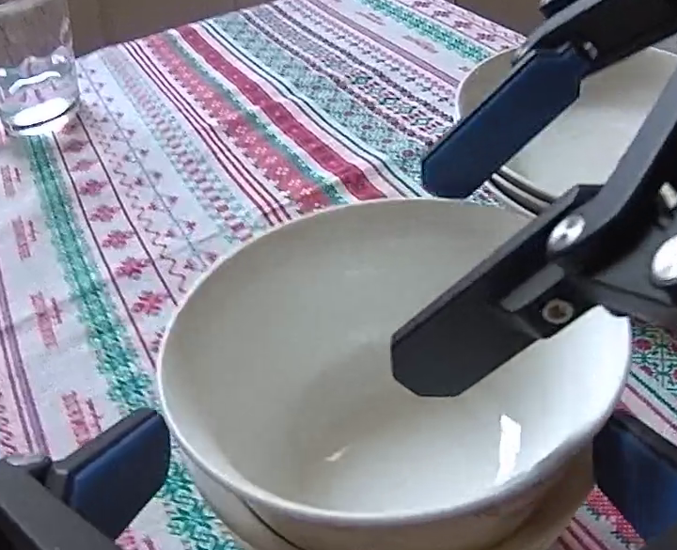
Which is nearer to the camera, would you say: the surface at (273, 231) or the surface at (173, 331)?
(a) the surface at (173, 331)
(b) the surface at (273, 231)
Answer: a
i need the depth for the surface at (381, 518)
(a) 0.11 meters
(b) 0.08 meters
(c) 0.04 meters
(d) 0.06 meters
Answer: a
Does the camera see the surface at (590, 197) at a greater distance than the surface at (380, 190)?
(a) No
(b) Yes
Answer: a
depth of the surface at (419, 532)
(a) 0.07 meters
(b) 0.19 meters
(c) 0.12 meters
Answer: c
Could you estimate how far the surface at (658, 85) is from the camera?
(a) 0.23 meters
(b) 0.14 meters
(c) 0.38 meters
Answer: c
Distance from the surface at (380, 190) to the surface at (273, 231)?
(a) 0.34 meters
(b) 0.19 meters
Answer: b
